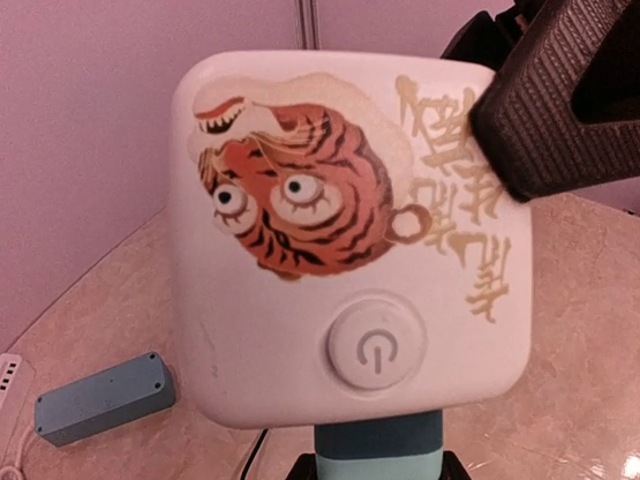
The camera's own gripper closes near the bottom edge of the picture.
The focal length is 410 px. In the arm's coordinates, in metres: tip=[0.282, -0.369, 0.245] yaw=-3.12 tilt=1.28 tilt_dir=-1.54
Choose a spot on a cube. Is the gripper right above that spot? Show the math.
Cube: at (346, 232)
Going straight down, the gripper lands at: (375, 469)
Offset right in the image ~ -0.003 m
Offset up in the image ~ 0.008 m
Image right, in the arm's axes = (cos(yaw), sin(yaw)) = (cos(-3.12), sin(-3.12)) = (-1.000, -0.022)
Image up, in the arm's axes = (-sin(yaw), cos(yaw)) = (0.022, -1.000)
Move = offset right * image right + offset up * image up = -0.003 * (-1.000, -0.022) + 0.008 * (0.022, -1.000) = (0.003, -0.008) m
Goal = tip + move = (0.282, -0.369) + (0.003, -0.008) = (0.285, -0.377) m
Length of the move = sqrt(0.003**2 + (-0.008)**2) = 0.009 m
Lined up (within 0.02 m)? 0.009 < 0.02, so yes
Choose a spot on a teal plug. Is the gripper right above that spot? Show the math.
Teal plug: at (378, 474)
Going straight down, the gripper lands at: (375, 469)
Offset right in the image ~ 0.001 m
Offset up in the image ~ -0.009 m
Image right, in the arm's axes = (cos(yaw), sin(yaw)) = (cos(-3.12), sin(-3.12)) = (-1.000, -0.022)
Image up, in the arm's axes = (-sin(yaw), cos(yaw)) = (0.022, -1.000)
Move = offset right * image right + offset up * image up = 0.001 * (-1.000, -0.022) + (-0.009) * (0.022, -1.000) = (-0.001, 0.009) m
Goal = tip + move = (0.282, -0.369) + (-0.001, 0.009) = (0.281, -0.360) m
Length of the move = sqrt((-0.001)**2 + 0.009**2) = 0.009 m
Lined up (within 0.02 m)? 0.009 < 0.02, so yes
